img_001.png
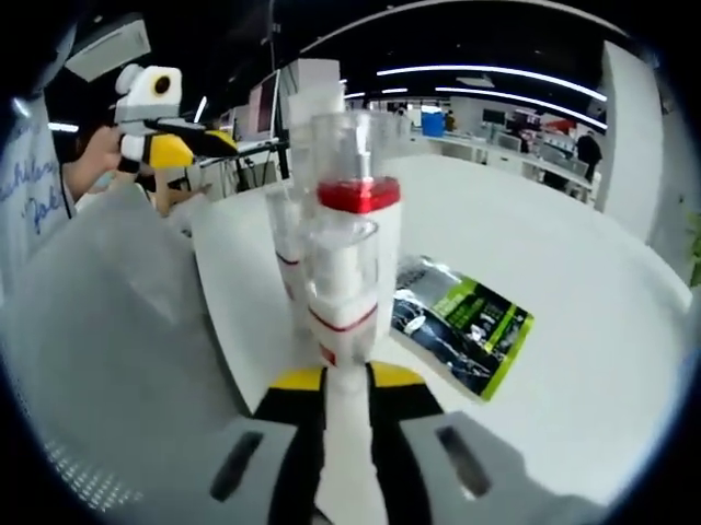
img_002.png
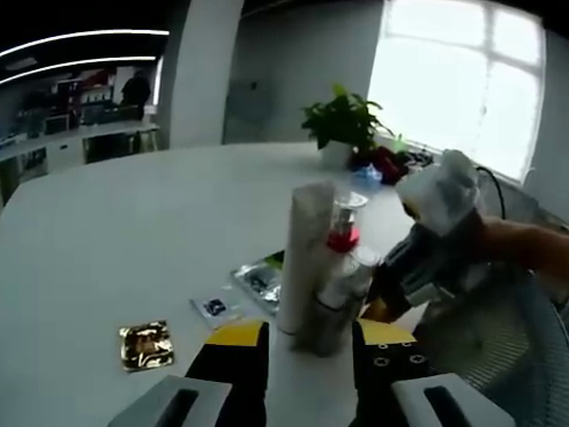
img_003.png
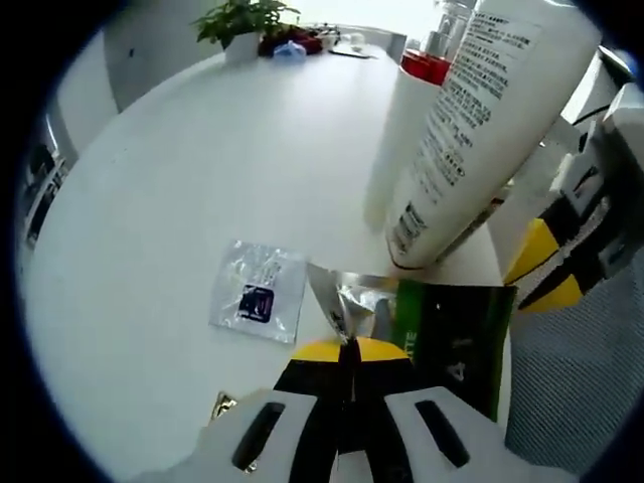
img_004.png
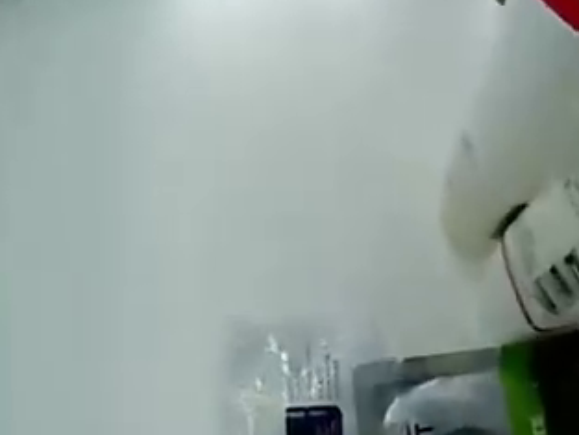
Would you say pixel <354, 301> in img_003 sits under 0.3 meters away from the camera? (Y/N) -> Y
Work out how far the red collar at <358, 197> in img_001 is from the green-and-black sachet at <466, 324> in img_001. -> Around 0.154 meters, point to point.
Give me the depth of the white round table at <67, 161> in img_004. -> Its depth is about 0.214 meters.
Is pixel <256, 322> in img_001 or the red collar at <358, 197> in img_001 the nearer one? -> The red collar at <358, 197> in img_001 is closest.
